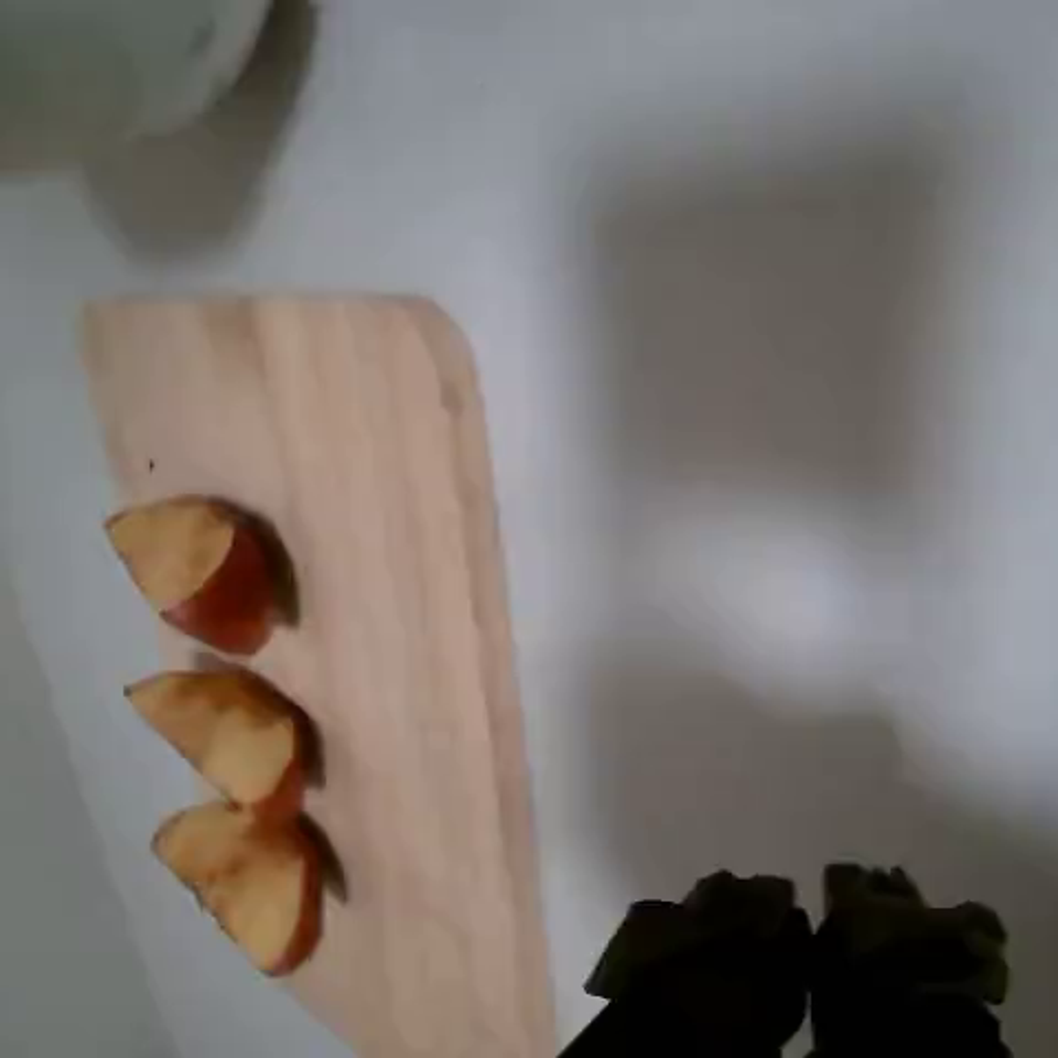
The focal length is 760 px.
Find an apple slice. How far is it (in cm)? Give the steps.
Position in the image: (247, 869)
Edges: (198, 807), (316, 940)
Size in pixels = √((316 - 198)² + (940 - 807)²) = 178 px
Real size ≈ 3.9 cm
Depth = focal length × real size / size in pixels = 760 × 3.9 / 178 = 16.7 cm
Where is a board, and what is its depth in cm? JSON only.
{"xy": [322, 413], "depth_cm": 12.6}
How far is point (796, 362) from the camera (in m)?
0.078
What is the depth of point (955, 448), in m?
0.072
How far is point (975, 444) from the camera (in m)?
0.071
